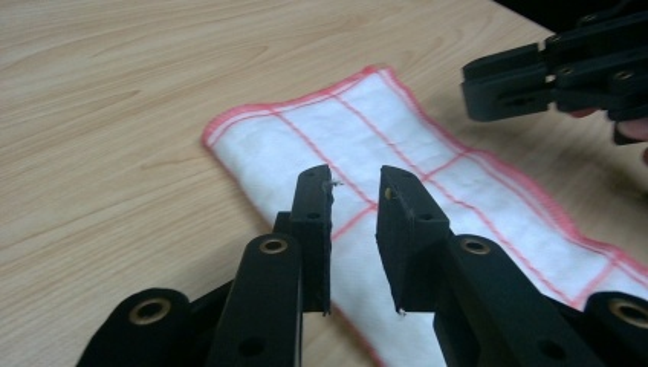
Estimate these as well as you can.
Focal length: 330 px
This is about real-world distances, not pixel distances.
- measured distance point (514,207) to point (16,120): 27.6 cm
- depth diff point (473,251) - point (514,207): -11.6 cm
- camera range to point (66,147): 16.9 cm
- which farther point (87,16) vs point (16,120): Point (87,16)
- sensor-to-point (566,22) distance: 38.6 cm
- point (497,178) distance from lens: 20.0 cm
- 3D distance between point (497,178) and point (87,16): 30.6 cm
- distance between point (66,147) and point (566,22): 50.0 cm
